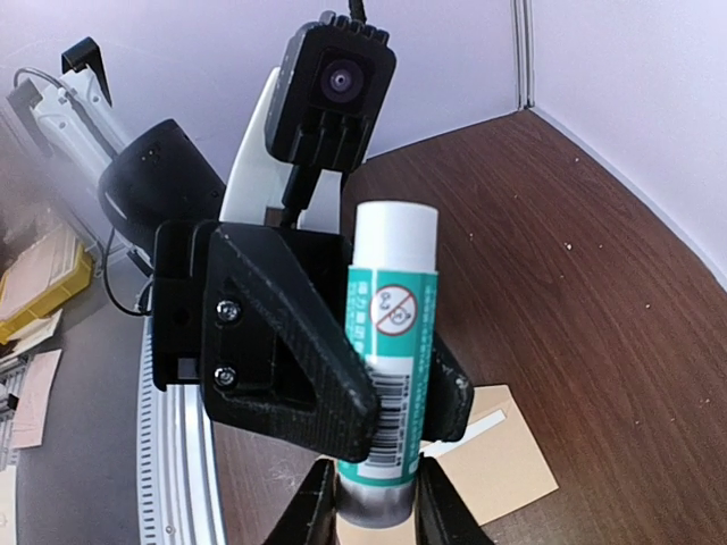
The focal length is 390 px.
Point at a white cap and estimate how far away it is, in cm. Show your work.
Position in the image: (394, 239)
Opposite edges: (356, 233), (436, 238)
Span in pixels = √((436 − 356)² + (238 − 233)²) = 80 px
Real span ≈ 1.7 cm
Distance from the camera = focal length × real span / span in pixels = 390 × 1.7 / 80 = 8.3 cm
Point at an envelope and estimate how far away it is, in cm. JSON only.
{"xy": [498, 470], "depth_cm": 33.2}
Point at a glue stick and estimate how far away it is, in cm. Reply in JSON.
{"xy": [392, 273], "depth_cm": 7.6}
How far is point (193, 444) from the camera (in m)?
0.418
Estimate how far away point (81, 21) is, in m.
0.408
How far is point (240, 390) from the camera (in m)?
0.111
